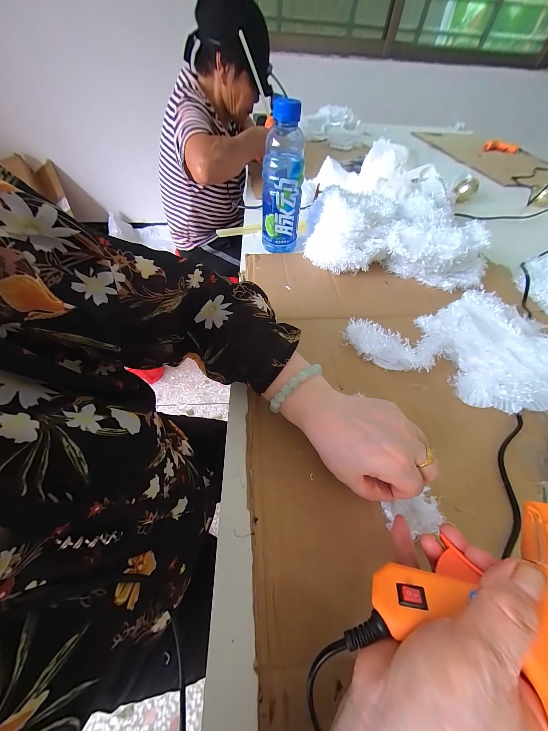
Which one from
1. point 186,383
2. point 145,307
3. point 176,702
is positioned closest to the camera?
point 145,307

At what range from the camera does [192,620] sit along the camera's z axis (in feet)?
1.096

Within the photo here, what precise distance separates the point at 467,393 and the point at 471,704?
277 millimetres

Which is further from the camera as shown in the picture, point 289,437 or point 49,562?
point 289,437

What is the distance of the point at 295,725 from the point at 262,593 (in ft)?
0.212

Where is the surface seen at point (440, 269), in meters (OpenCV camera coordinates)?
(0.290, -0.167, 0.408)

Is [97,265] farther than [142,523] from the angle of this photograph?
No

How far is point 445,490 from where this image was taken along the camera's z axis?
0.778 ft

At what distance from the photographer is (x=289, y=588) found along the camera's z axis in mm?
190

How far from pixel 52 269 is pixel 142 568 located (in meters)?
0.256

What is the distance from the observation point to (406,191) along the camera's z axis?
0.537m

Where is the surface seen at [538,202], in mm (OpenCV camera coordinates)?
(825, -508, 731)

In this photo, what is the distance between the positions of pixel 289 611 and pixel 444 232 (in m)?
0.555

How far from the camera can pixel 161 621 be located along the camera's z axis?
254 millimetres

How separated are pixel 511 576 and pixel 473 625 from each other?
0.108ft

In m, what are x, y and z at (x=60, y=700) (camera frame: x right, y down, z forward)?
(-0.121, 0.190, 0.133)

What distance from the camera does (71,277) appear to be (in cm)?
15.1

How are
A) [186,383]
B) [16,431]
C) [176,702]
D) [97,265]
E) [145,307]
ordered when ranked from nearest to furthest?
[16,431] < [97,265] < [145,307] < [176,702] < [186,383]

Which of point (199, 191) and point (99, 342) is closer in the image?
point (99, 342)

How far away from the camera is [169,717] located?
614mm

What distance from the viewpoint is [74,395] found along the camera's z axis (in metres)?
0.175

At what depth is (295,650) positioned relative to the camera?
171mm

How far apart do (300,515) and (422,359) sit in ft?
0.781
